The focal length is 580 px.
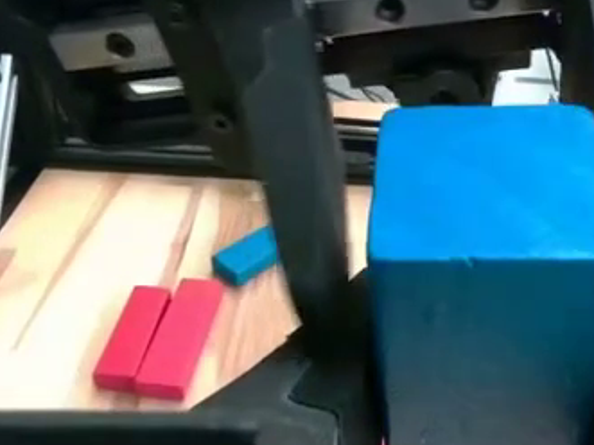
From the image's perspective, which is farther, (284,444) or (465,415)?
(465,415)

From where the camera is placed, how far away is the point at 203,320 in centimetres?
40.6

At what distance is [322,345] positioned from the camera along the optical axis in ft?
0.25

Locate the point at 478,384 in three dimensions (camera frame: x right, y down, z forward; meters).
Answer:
(0.023, 0.021, 0.072)

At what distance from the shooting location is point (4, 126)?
19.75 inches

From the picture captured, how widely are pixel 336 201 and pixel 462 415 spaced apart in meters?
0.03

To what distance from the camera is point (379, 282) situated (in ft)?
0.20

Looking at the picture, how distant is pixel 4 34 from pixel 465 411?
1.677ft

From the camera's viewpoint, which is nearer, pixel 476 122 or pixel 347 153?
pixel 476 122

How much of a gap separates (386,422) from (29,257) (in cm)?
44.3

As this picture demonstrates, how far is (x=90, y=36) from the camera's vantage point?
0.14m

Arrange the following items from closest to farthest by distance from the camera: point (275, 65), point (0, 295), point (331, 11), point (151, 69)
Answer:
point (275, 65), point (331, 11), point (151, 69), point (0, 295)

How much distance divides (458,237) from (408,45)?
84 mm

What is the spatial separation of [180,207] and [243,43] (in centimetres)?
43.5

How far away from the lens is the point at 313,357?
0.07 metres

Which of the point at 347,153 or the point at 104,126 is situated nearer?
the point at 104,126

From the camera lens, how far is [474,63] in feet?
0.45

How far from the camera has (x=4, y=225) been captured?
501mm

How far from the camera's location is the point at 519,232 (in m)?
0.06

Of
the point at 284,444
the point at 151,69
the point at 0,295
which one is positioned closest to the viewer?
the point at 284,444

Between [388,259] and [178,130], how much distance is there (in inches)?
4.23

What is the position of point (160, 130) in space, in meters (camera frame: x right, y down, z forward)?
(-0.034, -0.024, 0.157)

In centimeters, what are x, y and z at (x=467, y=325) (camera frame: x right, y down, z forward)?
(1.9, 1.2, 6.4)
